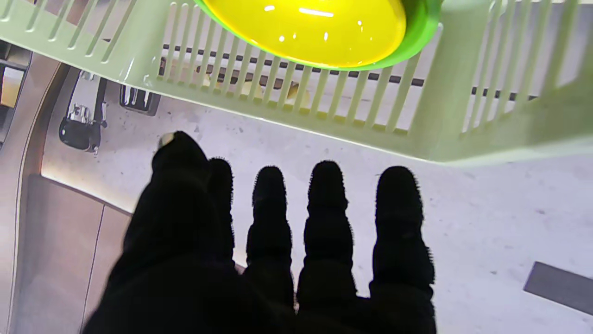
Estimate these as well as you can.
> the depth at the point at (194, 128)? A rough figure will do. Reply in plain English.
Seen from the camera, the point at (194, 128) lies at a depth of 45 cm.
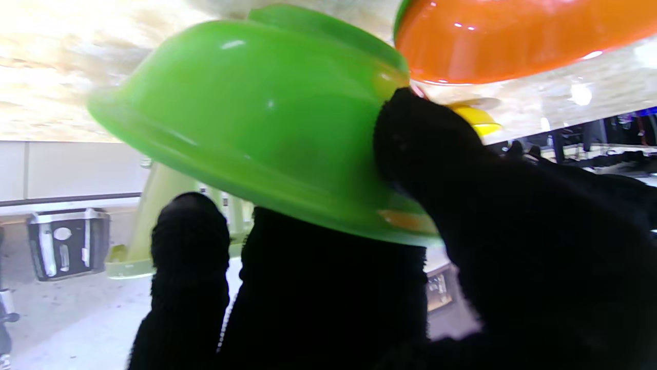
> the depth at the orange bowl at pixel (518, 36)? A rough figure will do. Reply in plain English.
Seen from the camera, the orange bowl at pixel (518, 36) lies at a depth of 22 cm.
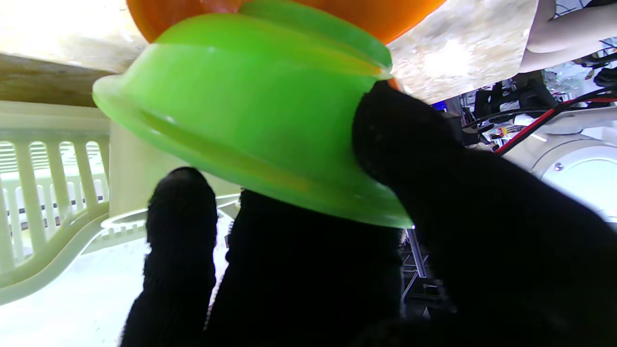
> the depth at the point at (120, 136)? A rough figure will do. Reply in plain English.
Seen from the camera, the point at (120, 136) lies at a depth of 24 cm.
